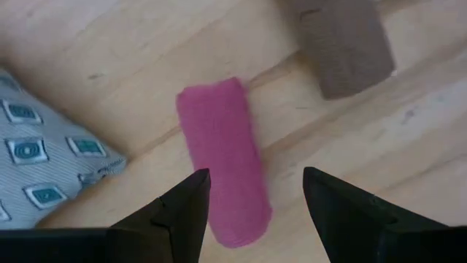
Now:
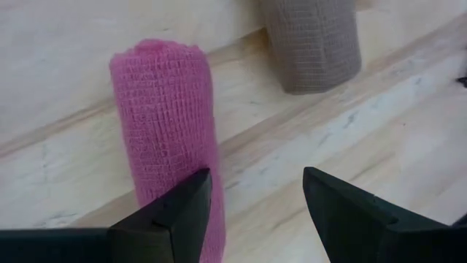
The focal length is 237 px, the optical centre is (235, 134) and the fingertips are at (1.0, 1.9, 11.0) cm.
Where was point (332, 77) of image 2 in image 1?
[357, 83]
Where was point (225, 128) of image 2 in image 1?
[278, 130]
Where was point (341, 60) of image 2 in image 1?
[365, 67]
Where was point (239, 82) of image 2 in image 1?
[289, 93]
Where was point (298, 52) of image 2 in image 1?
[324, 67]
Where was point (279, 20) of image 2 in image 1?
[307, 43]
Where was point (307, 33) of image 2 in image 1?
[327, 51]
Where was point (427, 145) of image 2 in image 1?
out of view
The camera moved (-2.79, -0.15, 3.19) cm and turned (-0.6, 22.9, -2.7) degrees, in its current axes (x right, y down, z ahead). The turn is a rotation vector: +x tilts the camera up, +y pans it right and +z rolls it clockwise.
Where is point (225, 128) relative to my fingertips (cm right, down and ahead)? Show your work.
Match in image 1: (278, 130)
Lens distortion: small
With the camera's turn undone = (278, 130) rotated by (0.6, -22.9, 2.7) degrees = (182, 127)
Disparity in x = 182 − 225 = -43 px
Pixels from centre = 182 − 235 = -53 px
Depth = (focal length × move right − pixels from centre × move ahead) / disparity = (237 × (-2.79) − (-53) × 3.19) / (-43) = (-661.23 − (-169.07)) / (-43) = -492.16 / (-43) = 11.4 cm
Right of the camera = (x − centre x) × depth / focal length = (225 − 235) × 11.4 / 237 = -0.5 cm
Down from the camera = (y − centre y) × depth / focal length = (128 − 134) × 11.4 / 237 = -0.3 cm
Offset = (right, down, depth) − fingertips = (-0.5, -0.3, 11.4) − (1.0, 1.9, 11.0) = (-1.5, -2.2, 0.4) cm
Is that point where the fingertips would close? no
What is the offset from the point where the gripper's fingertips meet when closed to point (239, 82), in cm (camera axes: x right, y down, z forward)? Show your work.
Match in image 1: (289, 93)
Lens distortion: small
With the camera's turn undone = (289, 93) rotated by (0.6, -22.9, 2.7) degrees = (195, 91)
Disparity in x = 195 − 239 = -44 px
Pixels from centre = 195 − 235 = -40 px
Depth = (focal length × move right − pixels from centre × move ahead) / disparity = (237 × (-2.79) − (-40) × 3.19) / (-44) = (-661.23 − (-127.6)) / (-44) = -533.63 / (-44) = 12.1 cm
Right of the camera = (x − centre x) × depth / focal length = (239 − 235) × 12.1 / 237 = 0.2 cm
Down from the camera = (y − centre y) × depth / focal length = (82 − 134) × 12.1 / 237 = -2.7 cm
Offset = (right, down, depth) − fingertips = (0.2, -2.7, 12.1) − (1.0, 1.9, 11.0) = (-0.8, -4.6, 1.1) cm
Is that point where the fingertips would close? no
